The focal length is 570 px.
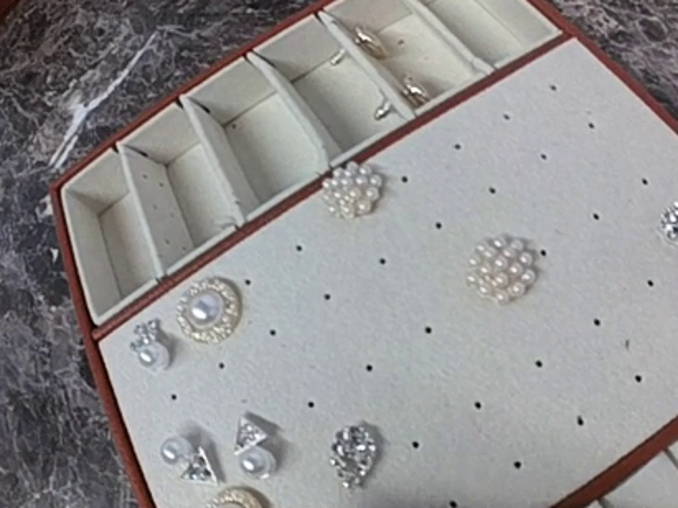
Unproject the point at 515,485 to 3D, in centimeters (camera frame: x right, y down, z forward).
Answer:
(3.2, 4.4, 9.6)

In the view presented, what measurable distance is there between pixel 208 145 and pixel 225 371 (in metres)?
0.063

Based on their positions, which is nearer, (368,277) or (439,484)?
(439,484)

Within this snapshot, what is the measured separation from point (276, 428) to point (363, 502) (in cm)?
2.4

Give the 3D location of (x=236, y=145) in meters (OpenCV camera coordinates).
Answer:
(-0.032, -0.034, 0.174)

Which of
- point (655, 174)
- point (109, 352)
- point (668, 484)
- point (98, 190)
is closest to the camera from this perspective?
point (668, 484)

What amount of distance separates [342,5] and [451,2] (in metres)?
0.038

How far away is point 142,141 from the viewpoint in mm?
168

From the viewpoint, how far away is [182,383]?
0.126 metres

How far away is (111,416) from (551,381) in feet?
0.336

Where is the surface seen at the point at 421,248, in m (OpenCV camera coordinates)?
(0.018, -0.001, 0.121)

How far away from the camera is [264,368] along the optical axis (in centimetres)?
12.1

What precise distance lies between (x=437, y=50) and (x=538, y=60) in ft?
0.135

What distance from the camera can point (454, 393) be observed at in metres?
0.107

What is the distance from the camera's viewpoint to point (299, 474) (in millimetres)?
110

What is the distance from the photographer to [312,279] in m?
0.126

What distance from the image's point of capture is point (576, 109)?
0.401 feet

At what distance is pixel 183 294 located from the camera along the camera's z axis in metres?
0.130

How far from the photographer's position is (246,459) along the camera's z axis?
0.109 metres

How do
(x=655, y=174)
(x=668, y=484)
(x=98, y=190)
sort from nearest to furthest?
1. (x=668, y=484)
2. (x=655, y=174)
3. (x=98, y=190)

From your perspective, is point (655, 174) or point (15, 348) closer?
point (655, 174)

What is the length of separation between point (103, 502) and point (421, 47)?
167 millimetres

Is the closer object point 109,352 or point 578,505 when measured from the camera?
point 578,505
